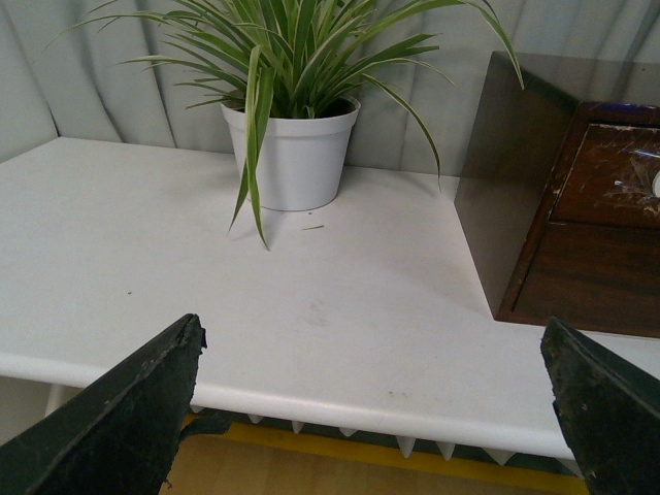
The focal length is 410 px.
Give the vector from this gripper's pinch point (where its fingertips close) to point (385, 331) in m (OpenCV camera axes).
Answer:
(0.042, 0.055, 0.283)

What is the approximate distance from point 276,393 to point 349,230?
0.26 m

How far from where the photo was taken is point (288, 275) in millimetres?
449

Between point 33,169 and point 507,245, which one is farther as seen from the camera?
point 33,169

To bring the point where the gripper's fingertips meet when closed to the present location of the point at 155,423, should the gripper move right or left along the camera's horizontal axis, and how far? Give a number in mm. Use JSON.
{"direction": "left", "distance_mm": 44}

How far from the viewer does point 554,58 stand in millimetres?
496

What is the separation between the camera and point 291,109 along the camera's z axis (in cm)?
51.7

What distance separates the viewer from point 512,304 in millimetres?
386

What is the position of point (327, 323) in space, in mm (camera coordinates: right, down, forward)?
(-2, 67, 391)

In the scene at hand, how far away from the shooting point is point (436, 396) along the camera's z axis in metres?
0.33

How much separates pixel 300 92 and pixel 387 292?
0.872ft

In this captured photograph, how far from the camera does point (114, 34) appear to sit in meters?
0.64

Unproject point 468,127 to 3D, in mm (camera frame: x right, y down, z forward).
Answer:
(218, -197, 642)

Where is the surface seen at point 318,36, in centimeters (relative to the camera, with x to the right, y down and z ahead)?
(-1.4, -25.3, 47.8)

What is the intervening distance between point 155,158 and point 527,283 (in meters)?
0.62

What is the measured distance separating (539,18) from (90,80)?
703 mm

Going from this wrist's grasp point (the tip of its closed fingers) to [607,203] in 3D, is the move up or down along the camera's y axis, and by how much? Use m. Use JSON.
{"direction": "up", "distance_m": 0.058}

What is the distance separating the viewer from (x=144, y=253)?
0.47 m

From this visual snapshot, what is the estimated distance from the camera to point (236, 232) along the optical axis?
0.52 meters

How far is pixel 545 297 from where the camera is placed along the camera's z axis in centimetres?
37.5

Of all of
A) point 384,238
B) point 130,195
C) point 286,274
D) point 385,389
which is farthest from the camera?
point 130,195

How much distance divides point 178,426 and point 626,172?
0.35m

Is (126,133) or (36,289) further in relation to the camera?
(126,133)

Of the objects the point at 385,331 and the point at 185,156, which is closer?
the point at 385,331

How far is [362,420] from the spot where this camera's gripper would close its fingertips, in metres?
0.24

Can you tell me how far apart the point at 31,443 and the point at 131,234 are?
1.610 feet

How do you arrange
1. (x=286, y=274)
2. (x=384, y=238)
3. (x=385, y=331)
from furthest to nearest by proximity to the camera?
(x=384, y=238), (x=286, y=274), (x=385, y=331)
